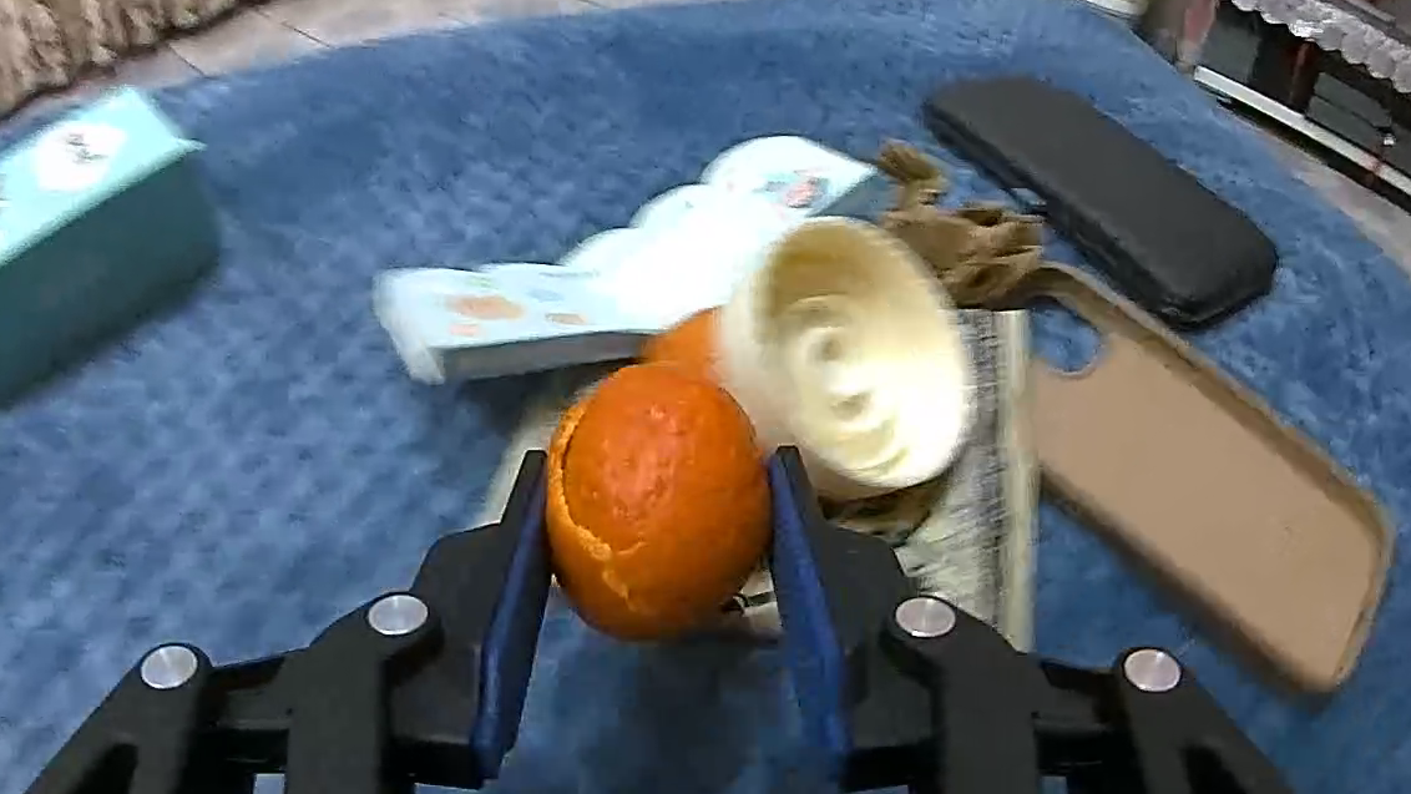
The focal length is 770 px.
Query: Suppose the orange peel located at (x=656, y=504) and the cream cup located at (x=853, y=358) traded spots. Would the orange peel located at (x=656, y=504) then be farther from the camera than the cream cup located at (x=853, y=358)?
A: yes
B: no
Result: A
Query: Suppose a radar at the camera lens pinged once. Would the echo off the orange peel located at (x=656, y=504) arrive before the echo off the cream cup located at (x=853, y=358)?
A: yes
B: no
Result: A
Query: If the photo is cropped starting at the lower edge, would the cream cup located at (x=853, y=358) be removed before the orange peel located at (x=656, y=504)?
A: no
B: yes
Result: A
